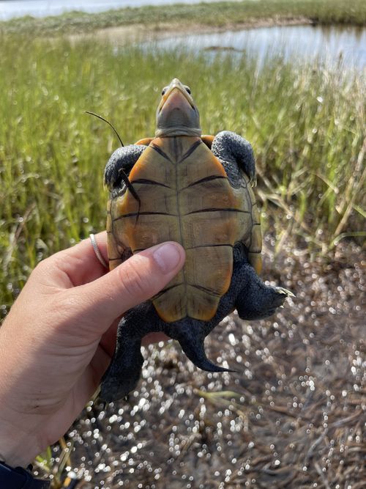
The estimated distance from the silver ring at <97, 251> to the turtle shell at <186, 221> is 9.8 cm.
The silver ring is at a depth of 34.9 cm.
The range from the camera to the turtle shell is 26.8 cm.
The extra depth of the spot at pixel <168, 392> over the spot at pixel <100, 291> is 13.8 cm.
